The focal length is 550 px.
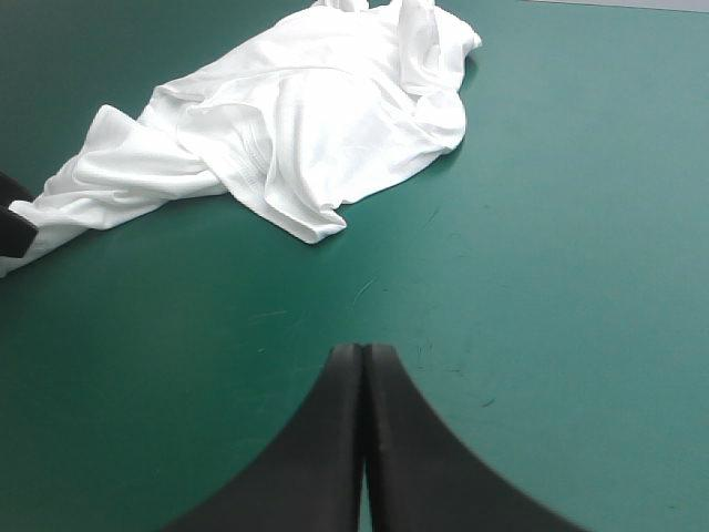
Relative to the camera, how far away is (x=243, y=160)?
0.433 meters

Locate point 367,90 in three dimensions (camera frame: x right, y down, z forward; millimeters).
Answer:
(11, -122, 448)

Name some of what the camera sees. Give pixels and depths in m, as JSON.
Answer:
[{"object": "T-shirt", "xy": [278, 123], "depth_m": 0.429}]

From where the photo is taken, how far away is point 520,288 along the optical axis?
33.8 centimetres

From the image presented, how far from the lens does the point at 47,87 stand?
1.835 feet

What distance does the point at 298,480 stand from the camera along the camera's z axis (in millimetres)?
70

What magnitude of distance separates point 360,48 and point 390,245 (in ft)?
0.738

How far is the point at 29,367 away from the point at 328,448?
30.2 cm

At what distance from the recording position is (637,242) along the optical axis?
0.362 metres

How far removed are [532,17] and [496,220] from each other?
0.353 metres

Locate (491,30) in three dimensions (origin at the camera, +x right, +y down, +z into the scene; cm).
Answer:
(15.1, -23.0, 60.4)

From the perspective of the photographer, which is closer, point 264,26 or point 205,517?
point 205,517

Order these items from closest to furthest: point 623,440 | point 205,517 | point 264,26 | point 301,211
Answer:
point 205,517, point 623,440, point 301,211, point 264,26

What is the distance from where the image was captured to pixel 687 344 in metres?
0.303

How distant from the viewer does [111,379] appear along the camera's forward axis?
30.7cm

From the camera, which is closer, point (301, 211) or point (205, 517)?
point (205, 517)

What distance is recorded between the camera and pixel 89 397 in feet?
0.982

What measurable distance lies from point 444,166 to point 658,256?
16.2 centimetres
